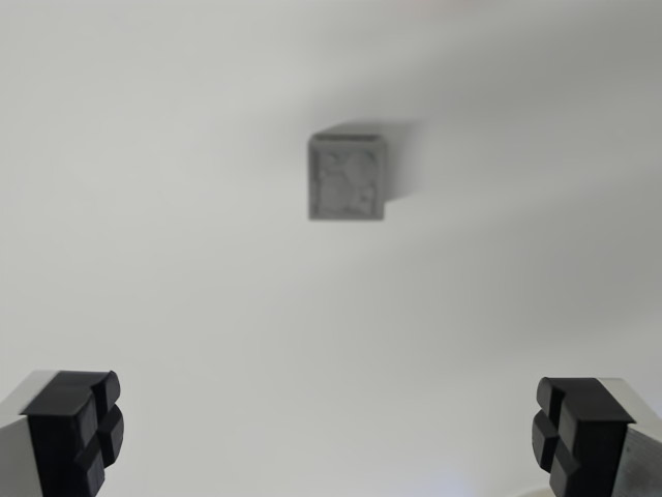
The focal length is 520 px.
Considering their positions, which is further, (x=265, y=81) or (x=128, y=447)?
(x=128, y=447)

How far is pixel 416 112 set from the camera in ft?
1.30

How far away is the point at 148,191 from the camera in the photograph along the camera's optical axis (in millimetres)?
417

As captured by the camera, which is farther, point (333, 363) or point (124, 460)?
point (124, 460)

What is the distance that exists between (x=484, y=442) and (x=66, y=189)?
1.375 ft

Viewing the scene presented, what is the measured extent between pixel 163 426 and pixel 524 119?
0.41m

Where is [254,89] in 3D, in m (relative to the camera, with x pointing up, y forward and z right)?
(0.120, 0.393, -0.063)

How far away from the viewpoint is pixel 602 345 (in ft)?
1.48

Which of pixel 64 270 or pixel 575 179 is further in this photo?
pixel 64 270

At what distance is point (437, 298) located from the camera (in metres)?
0.44

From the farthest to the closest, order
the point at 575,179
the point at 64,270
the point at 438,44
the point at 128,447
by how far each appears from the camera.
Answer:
the point at 128,447
the point at 64,270
the point at 575,179
the point at 438,44

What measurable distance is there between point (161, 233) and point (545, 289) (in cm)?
31.9

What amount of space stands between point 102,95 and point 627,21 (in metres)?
0.39

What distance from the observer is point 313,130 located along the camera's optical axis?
401 mm

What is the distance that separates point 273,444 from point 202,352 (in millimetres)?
111

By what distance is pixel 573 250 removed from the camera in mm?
425

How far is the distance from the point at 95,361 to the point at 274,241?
0.642 feet

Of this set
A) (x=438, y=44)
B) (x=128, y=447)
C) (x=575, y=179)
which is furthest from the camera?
(x=128, y=447)

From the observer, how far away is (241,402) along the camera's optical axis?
1.553 feet

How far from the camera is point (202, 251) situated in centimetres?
43.1

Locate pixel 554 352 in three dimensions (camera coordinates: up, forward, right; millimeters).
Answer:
(-88, 453, 185)

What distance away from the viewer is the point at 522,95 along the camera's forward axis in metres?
0.39

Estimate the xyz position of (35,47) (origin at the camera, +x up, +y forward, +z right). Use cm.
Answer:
(14.9, 38.7, -22.3)
